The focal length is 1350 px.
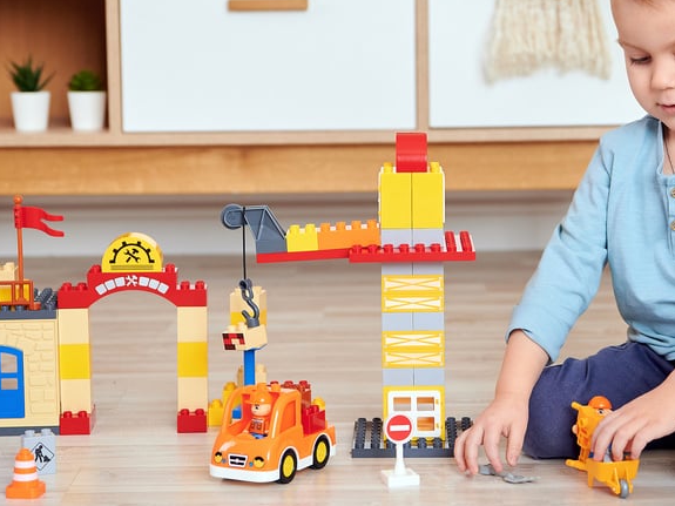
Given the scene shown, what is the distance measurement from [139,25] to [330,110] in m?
0.31

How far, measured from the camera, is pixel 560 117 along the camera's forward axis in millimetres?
2030

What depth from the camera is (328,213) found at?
245cm

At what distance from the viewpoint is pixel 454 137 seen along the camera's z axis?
202cm

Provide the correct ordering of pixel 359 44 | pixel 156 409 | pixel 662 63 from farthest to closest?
pixel 359 44 > pixel 156 409 > pixel 662 63

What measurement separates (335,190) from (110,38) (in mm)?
408

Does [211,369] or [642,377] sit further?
[211,369]

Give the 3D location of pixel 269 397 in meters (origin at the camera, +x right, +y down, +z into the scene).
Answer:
(-0.06, 0.12, 1.18)

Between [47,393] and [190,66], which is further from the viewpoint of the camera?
[190,66]

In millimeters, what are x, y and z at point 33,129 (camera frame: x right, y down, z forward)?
(-464, -188, 2069)

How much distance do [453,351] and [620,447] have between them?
1.92 feet

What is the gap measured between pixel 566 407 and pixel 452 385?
0.96 ft

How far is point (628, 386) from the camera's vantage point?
126 centimetres

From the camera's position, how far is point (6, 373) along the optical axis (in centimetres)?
135

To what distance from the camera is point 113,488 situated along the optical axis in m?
1.18

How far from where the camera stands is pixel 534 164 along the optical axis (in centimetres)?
207

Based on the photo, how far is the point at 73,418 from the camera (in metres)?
1.35

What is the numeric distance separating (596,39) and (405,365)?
0.90 metres

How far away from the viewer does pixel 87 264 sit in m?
2.37

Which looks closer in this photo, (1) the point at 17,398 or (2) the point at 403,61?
(1) the point at 17,398

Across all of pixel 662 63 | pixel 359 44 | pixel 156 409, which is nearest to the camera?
pixel 662 63

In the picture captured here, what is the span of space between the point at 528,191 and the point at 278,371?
978 millimetres

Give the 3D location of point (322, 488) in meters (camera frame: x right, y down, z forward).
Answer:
(-0.01, 0.20, 1.17)
